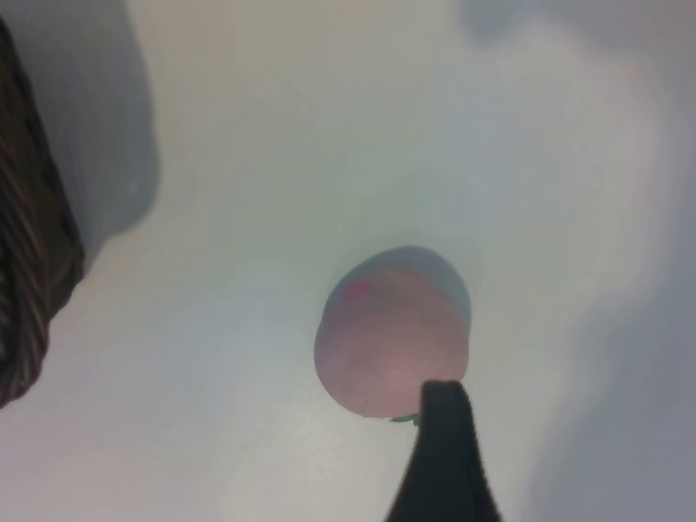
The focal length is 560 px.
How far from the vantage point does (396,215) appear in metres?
0.26

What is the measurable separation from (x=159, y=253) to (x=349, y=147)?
0.345ft

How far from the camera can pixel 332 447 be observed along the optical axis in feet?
0.89

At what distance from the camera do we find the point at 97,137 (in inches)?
10.40

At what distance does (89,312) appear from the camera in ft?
0.90

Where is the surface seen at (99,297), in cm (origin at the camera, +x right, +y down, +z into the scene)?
(-12.3, 2.4, 27.4)

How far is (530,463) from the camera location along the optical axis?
0.27 m

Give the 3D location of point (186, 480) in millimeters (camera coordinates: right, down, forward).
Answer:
(-81, 114, 277)

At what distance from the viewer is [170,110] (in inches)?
10.41

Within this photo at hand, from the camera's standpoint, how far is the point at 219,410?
0.27m

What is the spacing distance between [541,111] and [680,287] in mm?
103

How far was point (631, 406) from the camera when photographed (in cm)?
26.3

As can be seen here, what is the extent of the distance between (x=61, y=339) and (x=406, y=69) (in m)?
0.21

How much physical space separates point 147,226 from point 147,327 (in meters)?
0.05

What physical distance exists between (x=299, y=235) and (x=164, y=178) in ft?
0.23

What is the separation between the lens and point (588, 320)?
0.858 ft

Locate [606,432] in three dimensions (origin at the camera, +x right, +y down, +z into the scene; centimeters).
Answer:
(12.0, 8.6, 26.5)

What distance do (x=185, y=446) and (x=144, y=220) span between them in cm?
11.3
